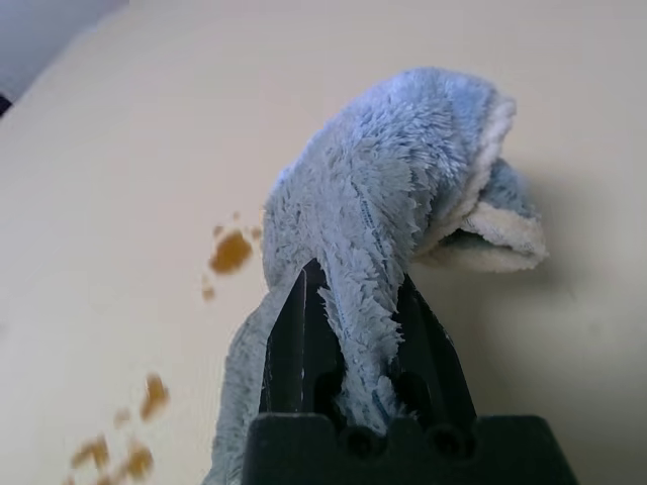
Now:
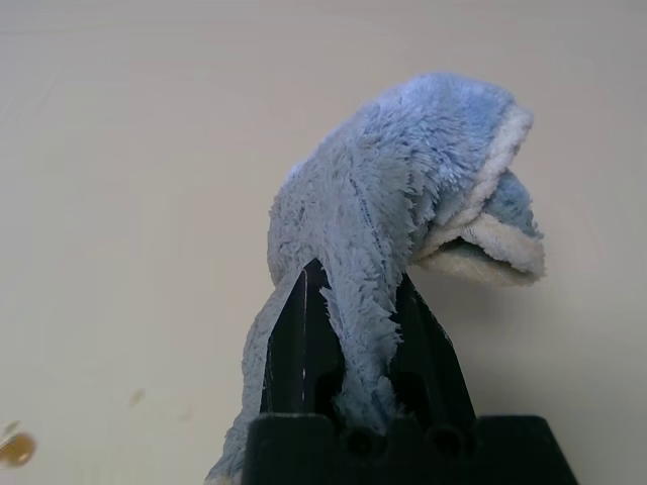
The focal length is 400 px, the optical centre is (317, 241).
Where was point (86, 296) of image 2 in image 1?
[167, 301]
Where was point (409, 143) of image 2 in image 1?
moved
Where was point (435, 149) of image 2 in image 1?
moved
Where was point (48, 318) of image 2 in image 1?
[138, 327]
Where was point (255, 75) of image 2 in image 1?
[294, 71]
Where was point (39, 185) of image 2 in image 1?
[125, 219]
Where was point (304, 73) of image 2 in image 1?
[339, 52]
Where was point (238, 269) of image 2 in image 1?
hidden
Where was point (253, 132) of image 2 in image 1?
[298, 119]
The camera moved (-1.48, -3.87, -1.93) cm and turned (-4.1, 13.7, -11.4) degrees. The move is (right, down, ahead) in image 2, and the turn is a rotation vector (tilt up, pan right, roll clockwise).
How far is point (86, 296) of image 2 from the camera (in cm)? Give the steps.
Same point in image 1: (167, 301)
Lens distortion: small
Corrected for the turn = (167, 301) rotated by (4.1, -13.7, 11.4) degrees = (39, 233)
Disparity in y = 233 - 296 = -63 px
Pixels from centre = 233 - 241 = -8 px
Depth = (focal length × move down - pixels from centre × move ahead) / disparity = (400 × (-3.87) - (-8) × (-1.93)) / (-63) = (-1548 - 15.44) / (-63) = -1563.44 / (-63) = 24.8 cm
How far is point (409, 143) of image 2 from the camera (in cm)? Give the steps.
Same point in image 1: it moved, so can't triangulate
Depth ≈ 10.3 cm
